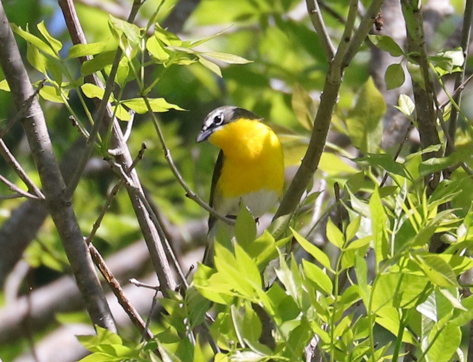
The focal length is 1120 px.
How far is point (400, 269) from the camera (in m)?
0.733
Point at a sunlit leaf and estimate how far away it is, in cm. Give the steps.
Position in the image: (366, 118)
Edge pixels: (363, 151), (370, 78)
Size in the image = √((370 - 363)² + (151 - 78)²) = 73 px
Physical size ≈ 6.2 cm
Distance from the camera = focal length · physical size / size in the image = 1120 · 6.2 / 73 = 95.1 cm
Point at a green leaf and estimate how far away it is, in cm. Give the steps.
Position in the image: (379, 227)
Edge pixels: (375, 188), (378, 264)
Size in the image = √((378 - 375)² + (264 - 188)²) = 76 px
Physical size ≈ 5.0 cm
Distance from the camera = focal length · physical size / size in the image = 1120 · 5.0 / 76 = 73.7 cm
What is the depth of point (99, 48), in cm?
86.9
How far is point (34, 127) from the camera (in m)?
0.968
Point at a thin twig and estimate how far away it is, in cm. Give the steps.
Position in the image: (177, 173)
Edge pixels: (143, 98), (229, 224)
Size in the image = √((229 - 143)² + (224 - 98)²) = 153 px
Physical size ≈ 12.8 cm
Distance from the camera = focal length · physical size / size in the image = 1120 · 12.8 / 153 = 93.7 cm
